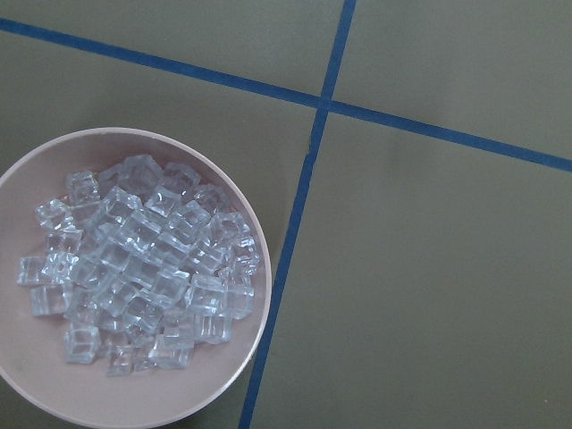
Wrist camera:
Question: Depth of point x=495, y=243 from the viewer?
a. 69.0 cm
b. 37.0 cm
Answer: b

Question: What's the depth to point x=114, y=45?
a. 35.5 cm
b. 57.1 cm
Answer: a

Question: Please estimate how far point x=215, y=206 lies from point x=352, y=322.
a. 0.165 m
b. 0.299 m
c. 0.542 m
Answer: a

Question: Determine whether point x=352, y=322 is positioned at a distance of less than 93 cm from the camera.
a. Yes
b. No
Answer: a

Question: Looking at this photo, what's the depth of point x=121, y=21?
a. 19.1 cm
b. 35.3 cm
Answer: b

